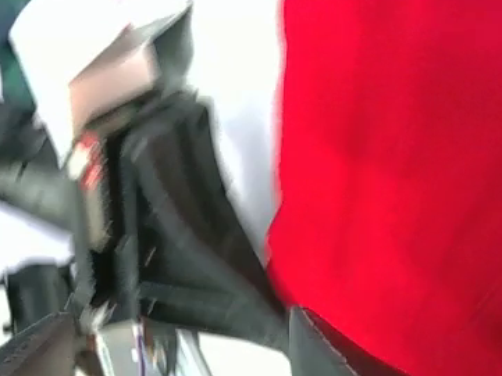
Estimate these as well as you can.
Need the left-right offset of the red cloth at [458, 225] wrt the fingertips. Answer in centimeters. 7.7 cm to the right, roughly.
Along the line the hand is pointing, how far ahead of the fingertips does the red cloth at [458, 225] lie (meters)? Roughly 0.021 m ahead of the tips.
